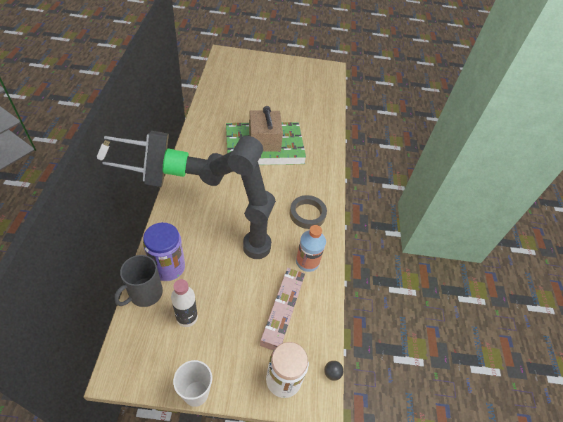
Is pixel (213, 148) nearer to the camera than the bottle at pixel (310, 249), or the other way round? Tell me briefly. Answer: the bottle at pixel (310, 249)
how far away is the cup at pixel (193, 382) from the camera in this shot
Round it. Tell me briefly. Answer: Close to 0.93 m.
Can you tell me whether the box at pixel (282, 309) or the jar at pixel (286, 369) is closer to the camera? Tell me briefly. Answer: The jar is nearer.
Not the pixel distance, the real one: how far is the cup at pixel (193, 382) from the jar at pixel (286, 369)? Round it. Tell me briefly. Answer: It's about 0.23 m.
What's the z-distance of pixel (298, 374) from the camera? Round it. Tell me briefly. Answer: Estimated at 0.83 m.
Pixel (20, 171) is how far from the camera? Round it. Tell me briefly. Answer: About 2.35 m.
Camera distance of pixel (286, 303)? Round it. Tell me briefly. Answer: It's 1.03 m away.
i need the depth for pixel (186, 238)
Round it. Tell me briefly. Answer: Close to 1.16 m.
